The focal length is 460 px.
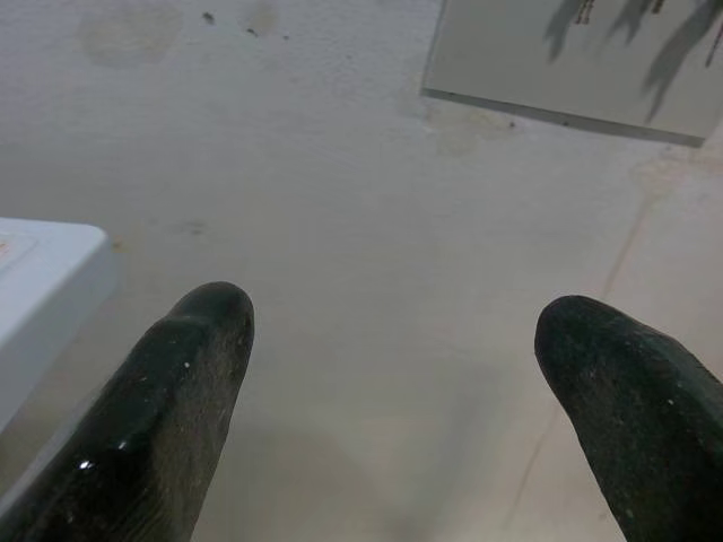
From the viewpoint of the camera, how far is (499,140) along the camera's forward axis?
443 millimetres

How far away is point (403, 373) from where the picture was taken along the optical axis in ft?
1.92

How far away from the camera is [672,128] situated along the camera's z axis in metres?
0.45

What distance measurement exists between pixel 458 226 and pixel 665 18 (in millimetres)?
254

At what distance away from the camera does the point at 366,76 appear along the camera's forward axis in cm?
40.3

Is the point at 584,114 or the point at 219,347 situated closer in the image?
the point at 219,347

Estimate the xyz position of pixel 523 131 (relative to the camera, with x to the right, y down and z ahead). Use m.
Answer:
(0.151, -0.136, 0.440)

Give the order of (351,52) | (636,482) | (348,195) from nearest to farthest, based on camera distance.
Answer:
1. (636,482)
2. (351,52)
3. (348,195)

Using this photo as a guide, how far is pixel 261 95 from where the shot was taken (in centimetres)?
40.4

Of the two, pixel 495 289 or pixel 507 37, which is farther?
pixel 495 289

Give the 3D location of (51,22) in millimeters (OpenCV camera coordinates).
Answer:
(-252, -202, 364)

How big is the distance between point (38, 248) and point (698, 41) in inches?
22.36

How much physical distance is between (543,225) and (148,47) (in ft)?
1.36

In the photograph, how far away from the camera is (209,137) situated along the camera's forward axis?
1.372ft

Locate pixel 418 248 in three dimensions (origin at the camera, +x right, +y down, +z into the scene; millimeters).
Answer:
(56, -26, 495)

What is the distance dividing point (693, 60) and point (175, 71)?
0.46m

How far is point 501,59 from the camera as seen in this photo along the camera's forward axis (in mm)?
403

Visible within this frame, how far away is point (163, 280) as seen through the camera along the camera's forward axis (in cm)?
48.4

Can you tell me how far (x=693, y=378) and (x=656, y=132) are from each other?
481 millimetres

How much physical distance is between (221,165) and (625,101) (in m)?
0.39

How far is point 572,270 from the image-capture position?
0.53 meters

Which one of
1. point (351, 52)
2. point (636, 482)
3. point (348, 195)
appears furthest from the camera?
point (348, 195)

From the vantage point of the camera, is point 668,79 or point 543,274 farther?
point 543,274
